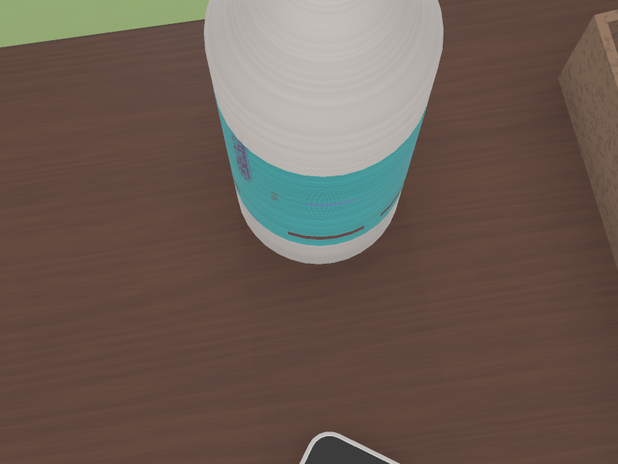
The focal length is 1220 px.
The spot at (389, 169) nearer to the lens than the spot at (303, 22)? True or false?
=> False.
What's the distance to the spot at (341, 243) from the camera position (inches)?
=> 20.5
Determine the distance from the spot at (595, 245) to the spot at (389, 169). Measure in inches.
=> 6.5
